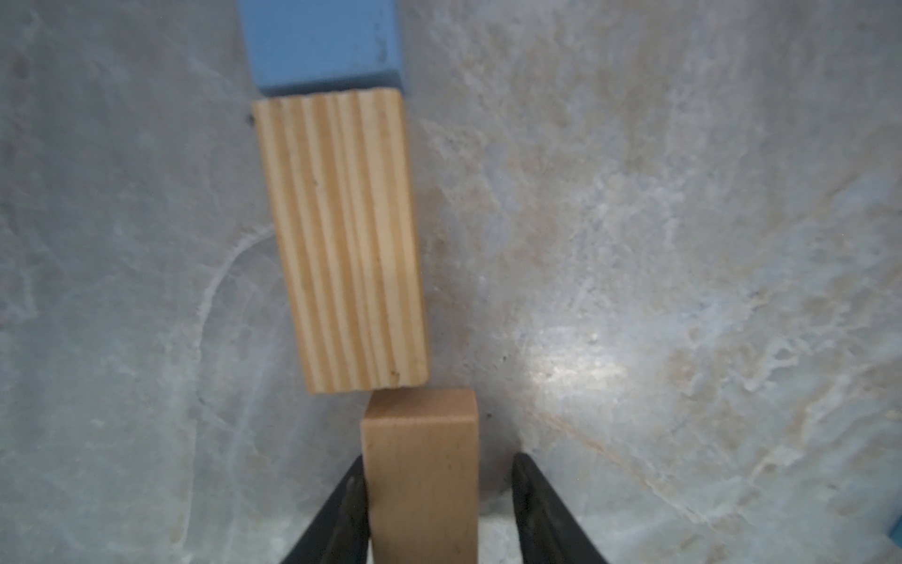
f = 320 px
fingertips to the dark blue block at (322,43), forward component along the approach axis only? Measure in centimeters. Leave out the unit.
0.8
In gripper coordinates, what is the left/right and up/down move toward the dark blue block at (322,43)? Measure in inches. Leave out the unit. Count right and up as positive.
(-0.9, 3.9)
